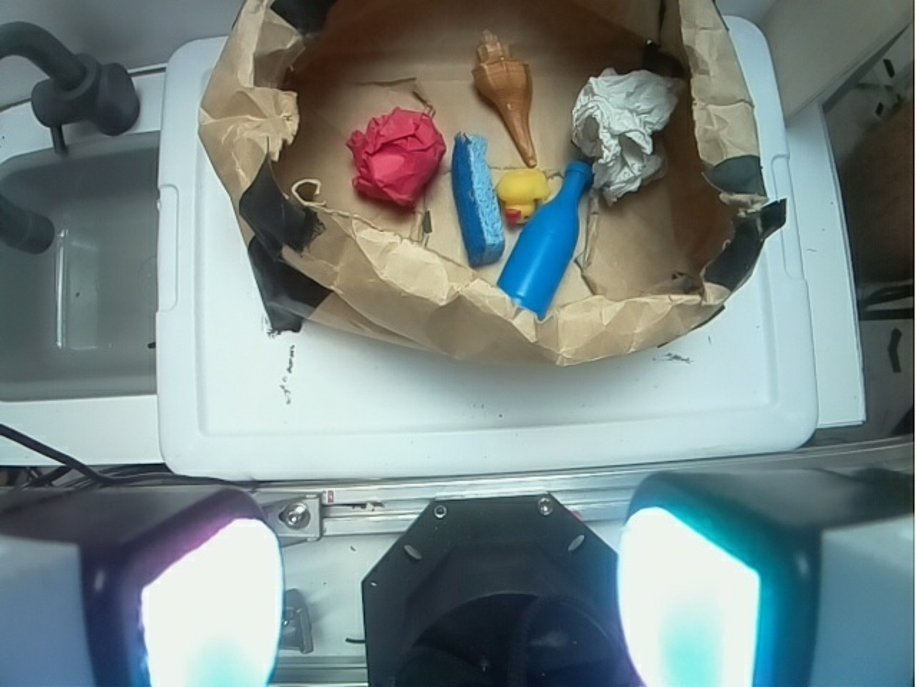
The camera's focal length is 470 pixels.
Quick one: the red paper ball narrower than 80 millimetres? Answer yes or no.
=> Yes.
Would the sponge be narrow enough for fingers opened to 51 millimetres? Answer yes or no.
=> Yes.
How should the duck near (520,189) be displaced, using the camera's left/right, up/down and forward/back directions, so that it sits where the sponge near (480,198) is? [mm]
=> Left 24 millimetres, down 7 millimetres and back 6 millimetres.
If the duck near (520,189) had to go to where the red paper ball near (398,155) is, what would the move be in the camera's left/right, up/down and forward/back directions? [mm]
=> Left 70 millimetres, up 11 millimetres and back 22 millimetres.
